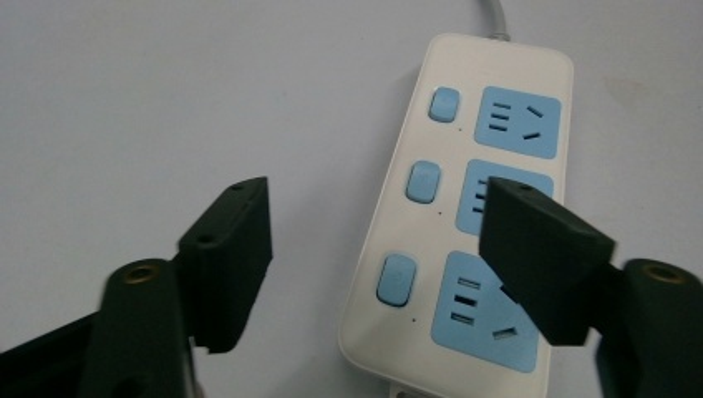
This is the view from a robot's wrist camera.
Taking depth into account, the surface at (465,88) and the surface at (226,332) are 146 mm apart.
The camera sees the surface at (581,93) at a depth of 201 mm.
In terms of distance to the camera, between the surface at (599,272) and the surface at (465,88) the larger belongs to the surface at (465,88).
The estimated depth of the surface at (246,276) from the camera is 83 mm.
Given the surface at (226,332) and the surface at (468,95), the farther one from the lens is the surface at (468,95).
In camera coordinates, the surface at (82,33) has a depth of 247 mm.
